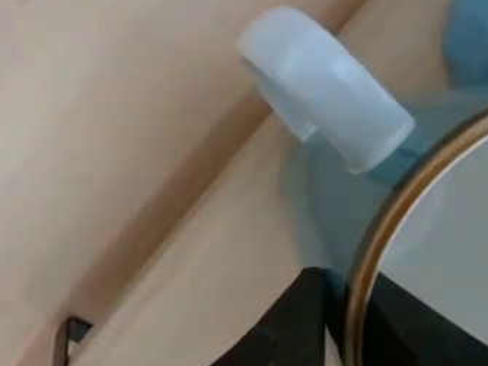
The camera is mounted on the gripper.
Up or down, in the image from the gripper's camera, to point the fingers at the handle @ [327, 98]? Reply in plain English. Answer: It's up.
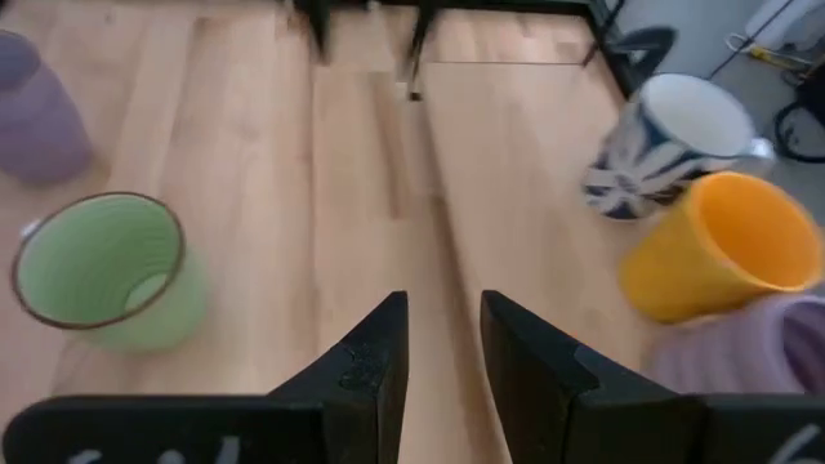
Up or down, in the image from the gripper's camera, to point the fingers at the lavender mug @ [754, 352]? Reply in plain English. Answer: It's down.
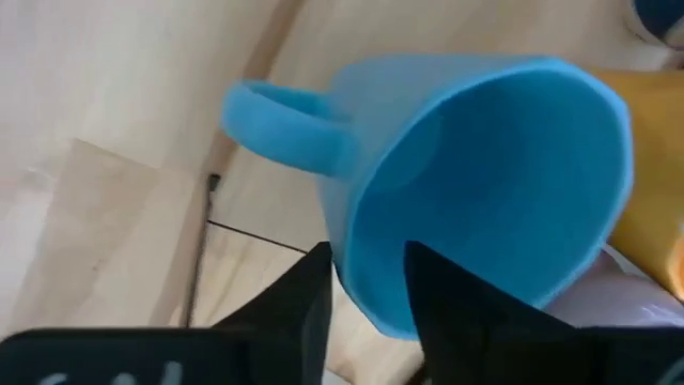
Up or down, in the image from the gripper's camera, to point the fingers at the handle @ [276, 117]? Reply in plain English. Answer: It's up.
